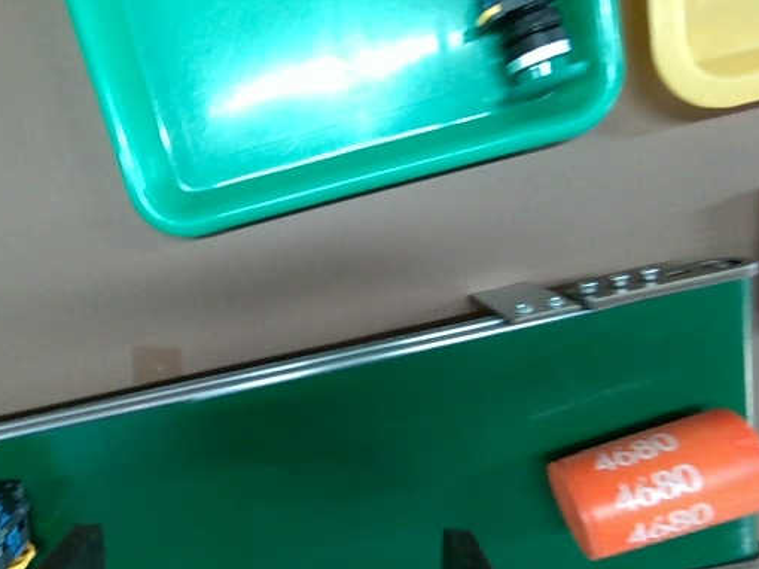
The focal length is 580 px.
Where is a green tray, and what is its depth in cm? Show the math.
Pixel: (261, 97)
Opposite edges: (101, 105), (609, 105)
Size in pixels = 609 - 101 = 508 px
Real size ≈ 24.9 cm
Depth = focal length · real size / size in pixels = 580 · 24.9 / 508 = 28.4 cm
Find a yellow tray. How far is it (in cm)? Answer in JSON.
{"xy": [718, 26], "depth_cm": 29.2}
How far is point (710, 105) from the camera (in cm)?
27.7
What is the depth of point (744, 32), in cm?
29.2
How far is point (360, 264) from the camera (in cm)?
32.6
